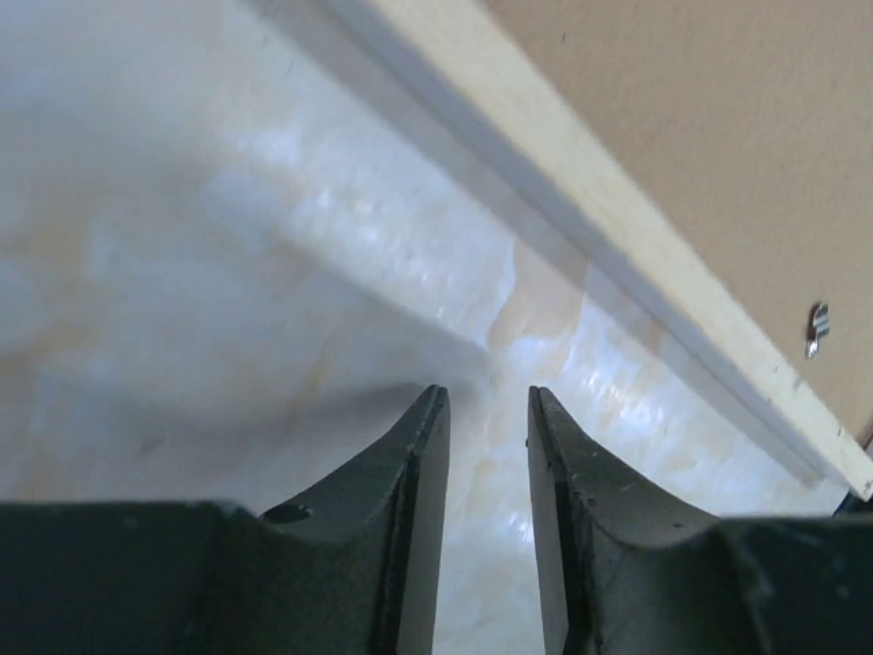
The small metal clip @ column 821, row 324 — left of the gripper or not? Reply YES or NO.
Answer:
NO.
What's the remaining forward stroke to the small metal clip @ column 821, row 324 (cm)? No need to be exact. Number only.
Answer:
6
